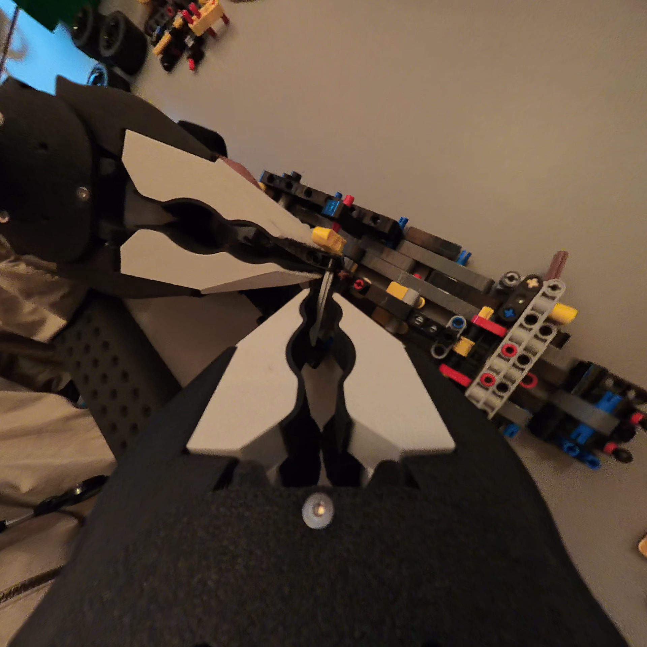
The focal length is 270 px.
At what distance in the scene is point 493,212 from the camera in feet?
0.487

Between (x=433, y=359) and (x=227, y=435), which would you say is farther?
(x=433, y=359)

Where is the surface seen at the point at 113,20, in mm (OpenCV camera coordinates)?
(-206, -296, 266)

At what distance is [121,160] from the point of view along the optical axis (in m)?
0.126

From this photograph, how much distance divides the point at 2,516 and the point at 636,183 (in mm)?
467

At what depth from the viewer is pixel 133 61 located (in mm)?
275

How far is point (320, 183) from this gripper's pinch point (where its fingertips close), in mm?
94

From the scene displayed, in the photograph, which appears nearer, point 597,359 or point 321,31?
point 597,359

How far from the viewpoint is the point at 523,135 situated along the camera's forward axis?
0.143 metres

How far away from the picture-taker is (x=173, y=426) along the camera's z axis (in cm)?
6.9

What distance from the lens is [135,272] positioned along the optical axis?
13.7cm

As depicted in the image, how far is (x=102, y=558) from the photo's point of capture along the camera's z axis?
0.047m

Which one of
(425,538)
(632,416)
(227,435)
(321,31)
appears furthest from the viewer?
(321,31)

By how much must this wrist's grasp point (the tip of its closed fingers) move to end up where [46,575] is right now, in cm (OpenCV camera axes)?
(-21.4, 21.1, 5.8)

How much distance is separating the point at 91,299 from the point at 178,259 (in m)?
0.223

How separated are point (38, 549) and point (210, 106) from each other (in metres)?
0.398

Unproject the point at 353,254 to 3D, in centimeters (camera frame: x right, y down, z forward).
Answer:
(1.8, -4.0, 15.8)

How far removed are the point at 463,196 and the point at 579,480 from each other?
156mm

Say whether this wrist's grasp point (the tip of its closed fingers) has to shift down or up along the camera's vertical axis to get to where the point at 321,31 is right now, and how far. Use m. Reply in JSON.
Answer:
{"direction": "up", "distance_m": 0.194}

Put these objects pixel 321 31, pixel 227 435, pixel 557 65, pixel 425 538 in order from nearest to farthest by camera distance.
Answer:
pixel 425 538 → pixel 227 435 → pixel 557 65 → pixel 321 31

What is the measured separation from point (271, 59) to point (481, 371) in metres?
0.271

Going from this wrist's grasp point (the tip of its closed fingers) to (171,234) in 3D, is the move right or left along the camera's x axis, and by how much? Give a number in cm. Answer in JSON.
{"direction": "left", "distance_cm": 7.4}

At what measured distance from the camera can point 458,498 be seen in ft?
0.180

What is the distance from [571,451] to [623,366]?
0.047m

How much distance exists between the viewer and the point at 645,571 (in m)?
0.121

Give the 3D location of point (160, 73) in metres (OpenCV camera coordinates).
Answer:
(-0.162, -0.248, 0.269)

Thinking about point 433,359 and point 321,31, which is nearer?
point 433,359
